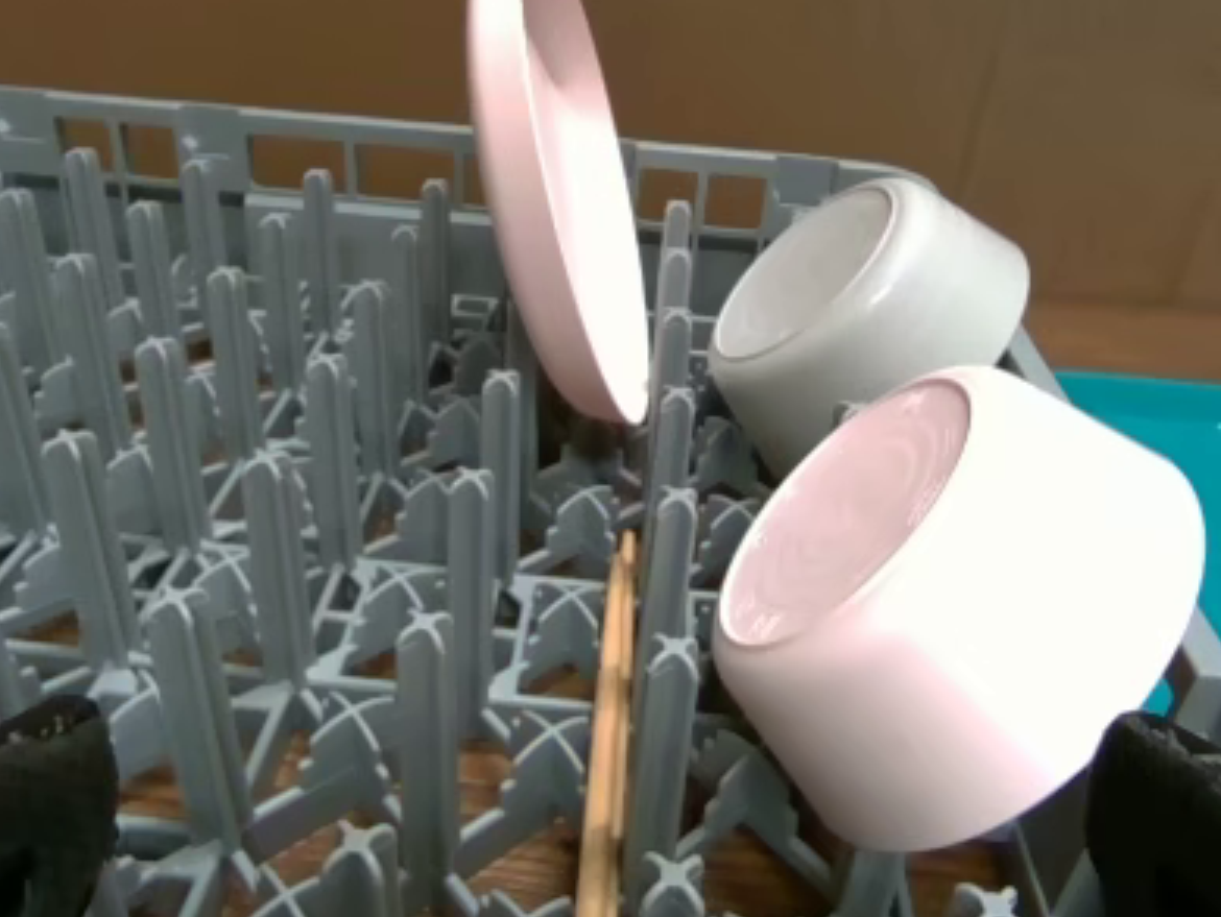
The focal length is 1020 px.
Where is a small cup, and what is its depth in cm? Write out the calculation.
Location: (878, 298)
Edges: (717, 383), (996, 235)
Size in pixels = √((996 - 717)² + (383 - 235)²) = 316 px
True size ≈ 10.6 cm
Depth = focal length · true size / size in pixels = 1020 · 10.6 / 316 = 34.2 cm
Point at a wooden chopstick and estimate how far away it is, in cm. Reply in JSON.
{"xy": [615, 636], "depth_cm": 30.4}
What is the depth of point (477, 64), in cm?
29.4
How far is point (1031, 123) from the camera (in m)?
0.56
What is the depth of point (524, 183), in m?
0.29
